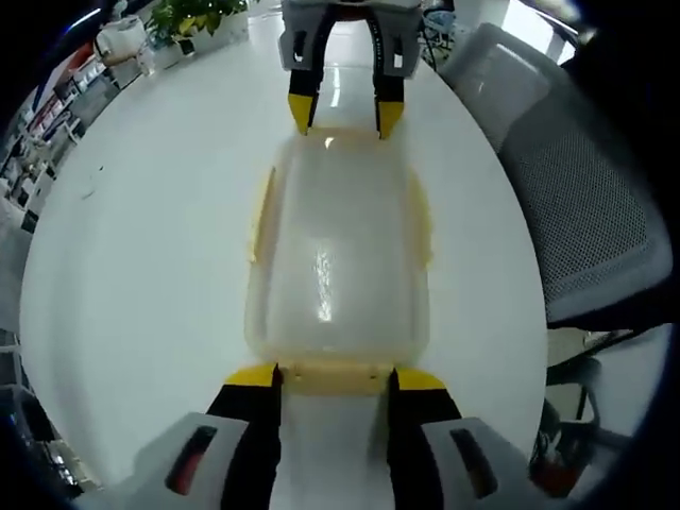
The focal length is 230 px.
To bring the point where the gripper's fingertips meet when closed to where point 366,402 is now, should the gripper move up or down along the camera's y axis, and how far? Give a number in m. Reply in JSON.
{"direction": "down", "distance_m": 0.031}

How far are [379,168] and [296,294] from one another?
0.399 ft

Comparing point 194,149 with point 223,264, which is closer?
point 223,264

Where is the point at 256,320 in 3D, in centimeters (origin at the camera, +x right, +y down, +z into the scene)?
(-5.0, 3.5, 13.0)

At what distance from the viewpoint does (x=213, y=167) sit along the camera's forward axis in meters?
0.177

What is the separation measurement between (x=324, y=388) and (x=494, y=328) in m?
0.125

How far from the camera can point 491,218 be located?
0.529 feet

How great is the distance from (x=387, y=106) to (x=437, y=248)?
0.114 m

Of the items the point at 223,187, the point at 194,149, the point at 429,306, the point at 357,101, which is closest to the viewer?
the point at 429,306

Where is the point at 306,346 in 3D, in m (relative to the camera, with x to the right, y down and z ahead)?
(-0.018, 0.047, 0.120)

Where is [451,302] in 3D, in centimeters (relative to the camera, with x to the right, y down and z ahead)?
(7.6, 2.7, 13.7)

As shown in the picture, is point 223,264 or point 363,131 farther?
point 363,131

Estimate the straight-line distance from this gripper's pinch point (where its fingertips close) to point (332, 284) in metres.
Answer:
0.039

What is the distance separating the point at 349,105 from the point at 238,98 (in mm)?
158

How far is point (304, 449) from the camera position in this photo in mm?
104

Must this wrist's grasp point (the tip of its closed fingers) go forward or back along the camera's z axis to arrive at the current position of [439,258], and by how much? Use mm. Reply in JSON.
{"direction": "forward", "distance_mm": 23}

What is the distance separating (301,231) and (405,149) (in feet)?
0.416

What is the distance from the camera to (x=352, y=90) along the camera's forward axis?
224 millimetres

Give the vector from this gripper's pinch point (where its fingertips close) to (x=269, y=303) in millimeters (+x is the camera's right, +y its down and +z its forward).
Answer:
(-39, -26, 8)

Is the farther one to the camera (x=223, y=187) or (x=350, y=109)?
(x=350, y=109)

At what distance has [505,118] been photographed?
0.660ft

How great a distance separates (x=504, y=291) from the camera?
0.457ft

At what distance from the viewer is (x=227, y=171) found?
0.174 m

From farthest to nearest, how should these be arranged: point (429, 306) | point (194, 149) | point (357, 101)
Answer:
point (357, 101) → point (194, 149) → point (429, 306)

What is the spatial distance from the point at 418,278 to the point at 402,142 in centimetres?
13.4

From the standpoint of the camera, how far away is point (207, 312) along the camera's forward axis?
0.133 metres

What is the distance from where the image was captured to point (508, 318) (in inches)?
5.20
